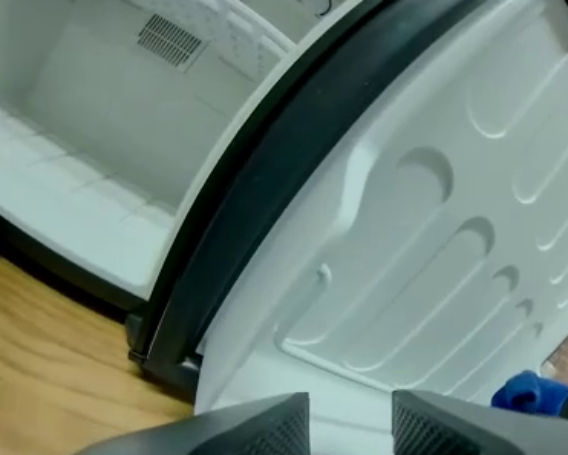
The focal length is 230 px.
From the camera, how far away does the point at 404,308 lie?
0.444 feet

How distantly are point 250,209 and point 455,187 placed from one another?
11.4 cm

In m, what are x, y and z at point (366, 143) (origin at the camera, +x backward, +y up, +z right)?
(-0.090, 0.036, 0.032)

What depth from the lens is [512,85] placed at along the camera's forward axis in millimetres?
92

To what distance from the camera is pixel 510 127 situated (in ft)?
0.326

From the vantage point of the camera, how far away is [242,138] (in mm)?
109

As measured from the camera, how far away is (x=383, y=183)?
0.377ft

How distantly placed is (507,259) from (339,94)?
166mm

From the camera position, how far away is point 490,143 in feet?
0.339

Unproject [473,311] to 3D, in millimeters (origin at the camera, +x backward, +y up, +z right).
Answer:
(-135, -63, 150)

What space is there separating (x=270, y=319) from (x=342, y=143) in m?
0.080

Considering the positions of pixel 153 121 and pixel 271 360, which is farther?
pixel 153 121

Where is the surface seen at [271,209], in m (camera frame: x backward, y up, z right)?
(-0.111, 0.009, -0.006)

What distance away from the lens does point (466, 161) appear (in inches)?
4.24

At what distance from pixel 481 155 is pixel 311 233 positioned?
0.121 m

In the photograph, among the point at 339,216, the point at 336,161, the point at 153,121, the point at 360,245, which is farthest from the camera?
the point at 153,121

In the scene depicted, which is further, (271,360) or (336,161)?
(271,360)

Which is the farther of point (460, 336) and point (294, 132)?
point (460, 336)

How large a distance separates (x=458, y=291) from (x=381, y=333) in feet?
0.216

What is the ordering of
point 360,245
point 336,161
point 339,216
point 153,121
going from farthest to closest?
point 153,121
point 360,245
point 336,161
point 339,216

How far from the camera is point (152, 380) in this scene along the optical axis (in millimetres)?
152

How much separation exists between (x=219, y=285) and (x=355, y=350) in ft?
0.346

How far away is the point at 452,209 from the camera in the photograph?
11.5 centimetres
